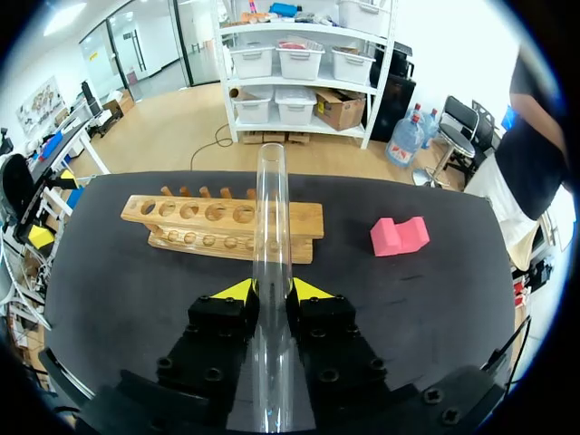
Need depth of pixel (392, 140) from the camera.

Close to 135.2 centimeters.

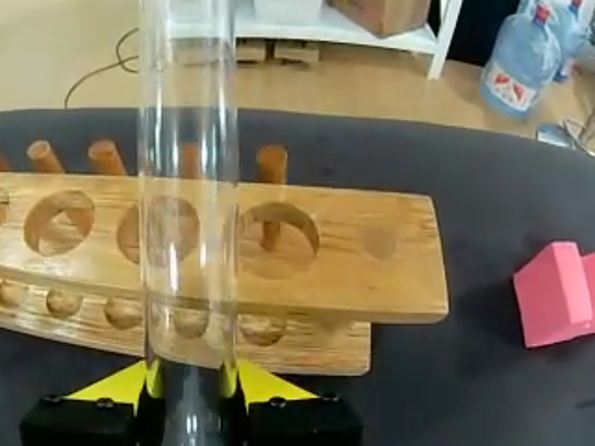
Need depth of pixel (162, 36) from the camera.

Close to 8.4 centimeters.

